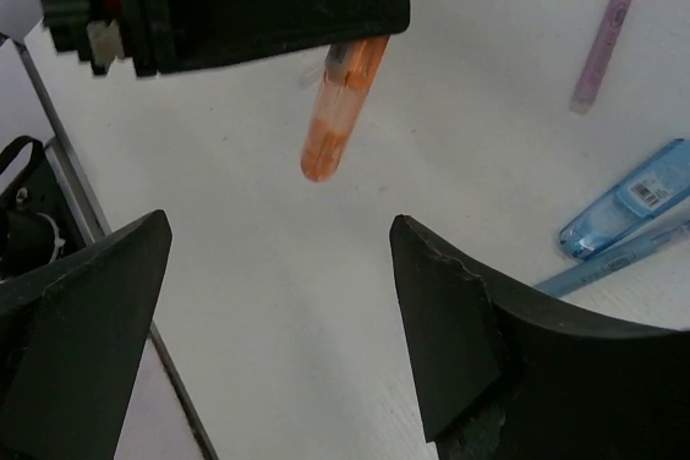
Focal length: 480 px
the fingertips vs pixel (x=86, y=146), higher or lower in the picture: lower
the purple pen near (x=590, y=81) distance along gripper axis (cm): 14.0
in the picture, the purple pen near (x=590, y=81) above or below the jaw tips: above
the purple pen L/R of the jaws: right
